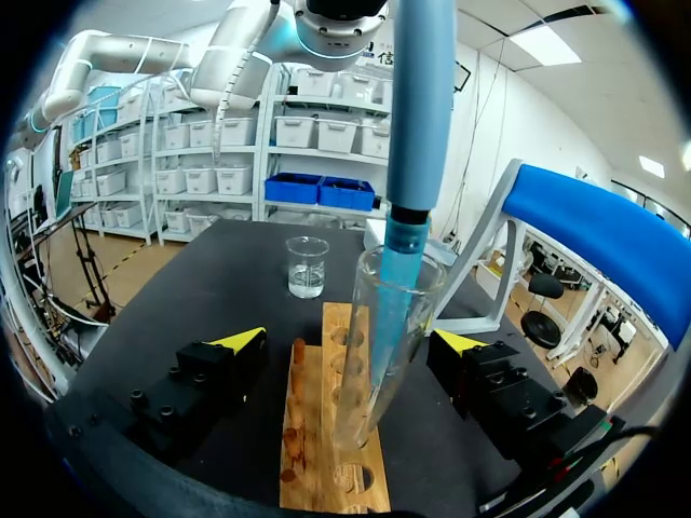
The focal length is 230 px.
Tell me which of point (215, 86) and point (262, 214) sits nearer to the lens. point (215, 86)
Is point (248, 162) nearer to the camera than point (338, 91), or the other way round? point (338, 91)
depth from camera for point (245, 314) 0.30 meters
please estimate depth for point (316, 157) 2.05 meters
Range to point (473, 158)? 2.15 meters
How long would a straight line from point (473, 158) to point (338, 91) be? 1.64 meters
